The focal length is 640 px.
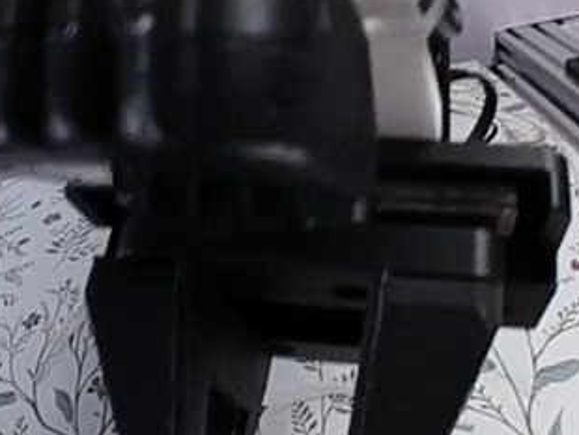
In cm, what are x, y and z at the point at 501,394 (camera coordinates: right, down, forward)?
(9.5, 7.6, 26.3)

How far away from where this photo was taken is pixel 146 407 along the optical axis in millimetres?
107

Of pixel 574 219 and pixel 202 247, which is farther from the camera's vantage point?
pixel 574 219

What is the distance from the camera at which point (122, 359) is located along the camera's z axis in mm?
109

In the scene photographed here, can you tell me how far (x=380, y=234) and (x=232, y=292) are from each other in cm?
3.0

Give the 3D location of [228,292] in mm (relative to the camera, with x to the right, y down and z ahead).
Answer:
(-11, 14, 118)

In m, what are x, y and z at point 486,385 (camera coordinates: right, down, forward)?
(0.089, 0.074, 0.270)

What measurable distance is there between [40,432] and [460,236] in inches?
10.52

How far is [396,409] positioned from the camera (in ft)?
0.321

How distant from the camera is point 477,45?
62.6cm

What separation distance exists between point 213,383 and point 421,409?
0.145 feet

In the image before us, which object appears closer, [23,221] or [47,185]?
[23,221]

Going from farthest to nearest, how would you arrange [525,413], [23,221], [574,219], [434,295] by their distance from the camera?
[23,221], [574,219], [525,413], [434,295]

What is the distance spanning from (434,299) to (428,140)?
30 millimetres

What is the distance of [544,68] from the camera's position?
0.530 metres

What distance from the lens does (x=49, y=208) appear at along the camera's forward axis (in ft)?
1.633

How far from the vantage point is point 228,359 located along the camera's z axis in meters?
0.130

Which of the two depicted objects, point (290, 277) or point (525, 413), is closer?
point (290, 277)

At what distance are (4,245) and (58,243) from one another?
0.054 m

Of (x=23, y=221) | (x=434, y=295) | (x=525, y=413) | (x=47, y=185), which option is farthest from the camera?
(x=47, y=185)

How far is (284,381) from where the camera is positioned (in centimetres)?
29.7

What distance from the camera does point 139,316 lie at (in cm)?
10.9

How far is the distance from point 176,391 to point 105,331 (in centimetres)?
1.7
